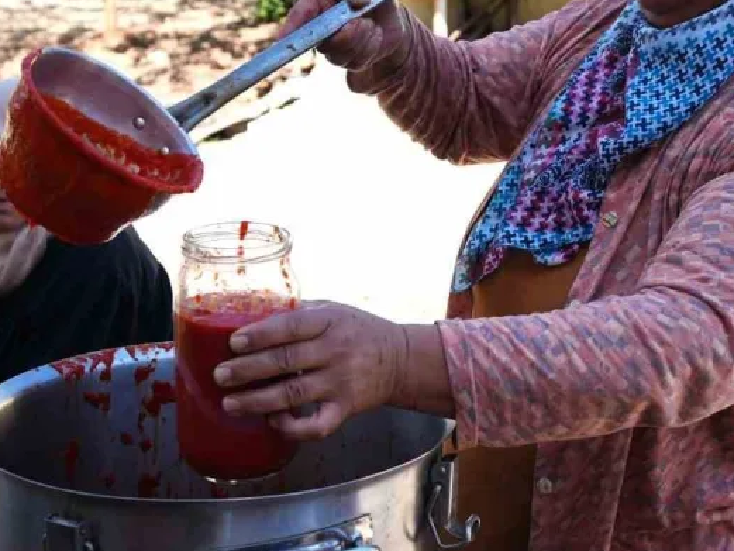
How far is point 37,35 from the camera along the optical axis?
50.6 feet

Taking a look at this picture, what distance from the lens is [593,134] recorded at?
1670mm

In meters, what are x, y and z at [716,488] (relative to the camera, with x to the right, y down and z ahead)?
(0.44, 0.27, 1.58)

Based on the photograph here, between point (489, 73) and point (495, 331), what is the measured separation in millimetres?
818

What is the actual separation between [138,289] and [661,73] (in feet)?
6.33

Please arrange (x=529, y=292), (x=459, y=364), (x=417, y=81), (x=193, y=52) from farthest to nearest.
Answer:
(x=193, y=52)
(x=417, y=81)
(x=529, y=292)
(x=459, y=364)

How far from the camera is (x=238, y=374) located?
49.6 inches

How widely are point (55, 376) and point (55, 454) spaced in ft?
0.41

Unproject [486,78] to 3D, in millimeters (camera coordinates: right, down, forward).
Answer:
(195, -322, 2019)

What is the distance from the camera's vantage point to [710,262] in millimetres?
1299

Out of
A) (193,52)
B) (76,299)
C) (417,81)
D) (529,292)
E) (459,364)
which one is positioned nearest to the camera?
(459,364)

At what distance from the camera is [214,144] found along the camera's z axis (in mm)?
10084

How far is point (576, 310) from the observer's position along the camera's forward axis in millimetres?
1307

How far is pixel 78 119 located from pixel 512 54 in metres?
0.83

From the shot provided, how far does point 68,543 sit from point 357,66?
0.88 m

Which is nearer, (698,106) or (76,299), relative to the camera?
(698,106)

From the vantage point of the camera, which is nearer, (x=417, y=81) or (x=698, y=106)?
(x=698, y=106)

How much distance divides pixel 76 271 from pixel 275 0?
12.1 m

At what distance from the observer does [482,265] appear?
174 centimetres

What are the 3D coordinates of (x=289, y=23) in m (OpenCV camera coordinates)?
(-0.12, -0.38, 1.89)

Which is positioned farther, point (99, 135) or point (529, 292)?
point (529, 292)

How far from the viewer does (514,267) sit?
170 cm

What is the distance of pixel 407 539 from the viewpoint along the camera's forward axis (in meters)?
1.52
